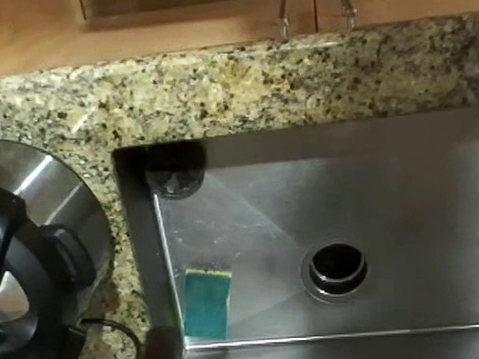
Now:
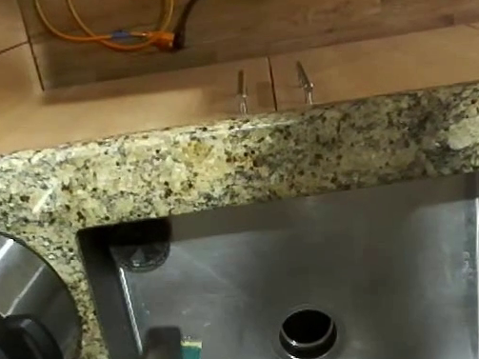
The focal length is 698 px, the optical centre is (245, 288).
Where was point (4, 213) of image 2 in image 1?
[42, 130]
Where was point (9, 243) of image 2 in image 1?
[46, 158]
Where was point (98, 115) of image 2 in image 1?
[137, 39]
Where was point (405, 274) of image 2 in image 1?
[440, 212]
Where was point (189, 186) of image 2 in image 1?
[224, 107]
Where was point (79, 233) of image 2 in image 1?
[114, 153]
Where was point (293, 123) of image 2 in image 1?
[333, 45]
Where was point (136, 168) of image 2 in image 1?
[173, 87]
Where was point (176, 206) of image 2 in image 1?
[211, 128]
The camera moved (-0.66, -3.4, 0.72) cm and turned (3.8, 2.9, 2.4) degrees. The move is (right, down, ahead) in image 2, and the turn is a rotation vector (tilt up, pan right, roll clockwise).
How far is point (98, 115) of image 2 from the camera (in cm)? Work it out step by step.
Match in image 1: (137, 39)
Lens distortion: small
Corrected for the turn = (137, 39) rotated by (-3.8, -2.9, -2.4) degrees = (94, 93)
Shift in y = 93 − 115 = -22 px
Pixels from centre = 93 − 288 = -195 px
Depth = (focal length × move down − pixels from centre × move ahead) / shift = (698 × (-3.4) − (-195) × 0.72) / (-22) = (-2373.2 − (-140.4)) / (-22) = -2232.8 / (-22) = 101.5 cm
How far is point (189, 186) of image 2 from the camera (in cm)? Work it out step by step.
Match in image 1: (224, 107)
Lens distortion: small
Corrected for the turn = (224, 107) rotated by (-3.8, -2.9, -2.4) degrees = (183, 157)
Shift in y = 157 − 186 = -29 px
Pixels from centre = 157 − 288 = -131 px
Depth = (focal length × move down − pixels from centre × move ahead) / shift = (698 × (-3.4) − (-131) × 0.72) / (-29) = (-2373.2 − (-94.32)) / (-29) = -2278.88 / (-29) = 78.6 cm
